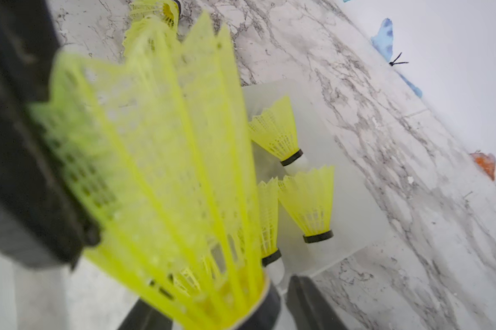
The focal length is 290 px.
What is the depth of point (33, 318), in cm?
19.5
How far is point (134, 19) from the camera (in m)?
0.345
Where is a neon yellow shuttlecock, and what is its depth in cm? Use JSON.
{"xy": [304, 189], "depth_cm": 25.2}
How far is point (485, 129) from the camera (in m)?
0.402
